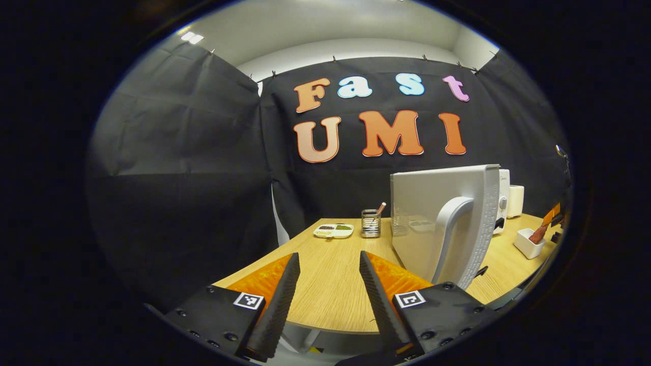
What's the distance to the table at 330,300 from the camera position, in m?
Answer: 0.236 m
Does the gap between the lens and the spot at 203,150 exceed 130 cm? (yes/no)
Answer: No
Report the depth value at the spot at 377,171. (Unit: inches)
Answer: 36.0 in
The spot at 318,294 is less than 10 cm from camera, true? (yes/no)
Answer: No
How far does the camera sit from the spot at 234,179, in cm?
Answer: 77.5 cm
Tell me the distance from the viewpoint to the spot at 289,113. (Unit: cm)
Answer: 107.0 cm
